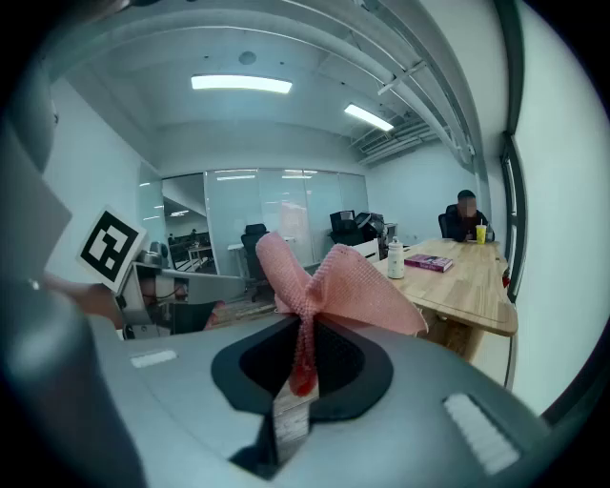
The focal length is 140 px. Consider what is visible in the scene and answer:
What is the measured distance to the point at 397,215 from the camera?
3.614 m

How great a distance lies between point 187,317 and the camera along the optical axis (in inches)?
5.03

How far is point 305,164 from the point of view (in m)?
3.278

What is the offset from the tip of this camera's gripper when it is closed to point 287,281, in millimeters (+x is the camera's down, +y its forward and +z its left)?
(-22, 3, 9)

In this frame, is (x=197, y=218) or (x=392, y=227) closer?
(x=197, y=218)

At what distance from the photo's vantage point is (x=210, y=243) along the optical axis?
8.685 ft

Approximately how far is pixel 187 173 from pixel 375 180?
16.099 feet

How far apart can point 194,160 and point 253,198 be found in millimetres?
1475

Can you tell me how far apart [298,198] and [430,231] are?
10.920 ft

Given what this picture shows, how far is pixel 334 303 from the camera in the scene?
9.7 centimetres

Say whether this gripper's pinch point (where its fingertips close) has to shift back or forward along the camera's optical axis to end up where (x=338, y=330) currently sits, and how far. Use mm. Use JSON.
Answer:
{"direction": "back", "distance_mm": 35}

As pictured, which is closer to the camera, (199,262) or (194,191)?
(194,191)

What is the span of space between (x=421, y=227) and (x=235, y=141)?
189.38 inches

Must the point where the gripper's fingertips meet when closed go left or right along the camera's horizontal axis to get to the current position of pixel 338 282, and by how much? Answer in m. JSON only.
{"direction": "right", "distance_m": 0.029}

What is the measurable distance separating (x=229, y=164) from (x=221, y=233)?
1.427 meters

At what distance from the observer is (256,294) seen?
216.7 centimetres

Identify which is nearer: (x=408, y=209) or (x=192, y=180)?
(x=192, y=180)

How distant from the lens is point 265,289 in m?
2.354

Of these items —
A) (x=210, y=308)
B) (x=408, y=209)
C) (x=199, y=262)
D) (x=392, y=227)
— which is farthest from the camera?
(x=392, y=227)

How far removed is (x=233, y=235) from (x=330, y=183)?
2749 millimetres

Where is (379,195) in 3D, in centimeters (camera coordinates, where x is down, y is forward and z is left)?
(-141.7, 400.9, -223.1)

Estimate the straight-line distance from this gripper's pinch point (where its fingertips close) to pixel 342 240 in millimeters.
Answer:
1642

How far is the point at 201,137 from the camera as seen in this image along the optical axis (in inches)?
85.83

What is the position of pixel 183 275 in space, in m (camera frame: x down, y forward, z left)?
(0.036, 0.121, 0.130)

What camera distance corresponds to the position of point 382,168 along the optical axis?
12.184 ft

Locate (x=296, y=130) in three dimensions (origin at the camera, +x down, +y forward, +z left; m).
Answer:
(-2.822, 3.064, 0.259)

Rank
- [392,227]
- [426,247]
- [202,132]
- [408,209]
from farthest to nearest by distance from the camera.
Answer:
[392,227] → [408,209] → [202,132] → [426,247]
